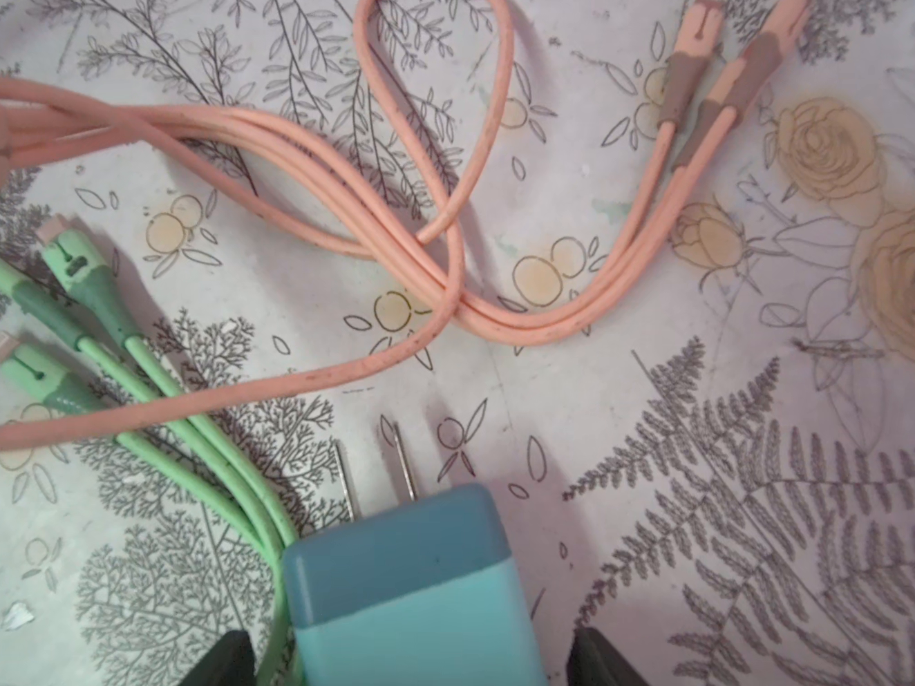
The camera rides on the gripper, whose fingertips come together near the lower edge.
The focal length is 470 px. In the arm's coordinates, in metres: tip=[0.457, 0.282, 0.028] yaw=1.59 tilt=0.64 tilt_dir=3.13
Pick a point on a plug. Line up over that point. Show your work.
Plug: at (421, 651)
Going straight down, the gripper lands at: (404, 660)
Error right in the picture ≈ 0.003 m
Error up in the picture ≈ 0.005 m
Picture right, in the arm's axes = (cos(yaw), sin(yaw)) = (cos(1.59), sin(1.59)) = (-0.019, 1.000)
Picture up, in the arm's axes = (-sin(yaw), cos(yaw)) = (-1.000, -0.019)
Move = error right · picture right + error up · picture up = 0.003 · (-0.019, 1.000) + 0.005 · (-1.000, -0.019) = (-0.005, 0.003) m
Goal = tip + move = (0.457, 0.282) + (-0.005, 0.003) = (0.452, 0.285) m
Length of the move = √((-0.005)² + 0.003²) = 0.006 m
Lined up before moving (within 0.02 m)? 0.006 < 0.02, so yes
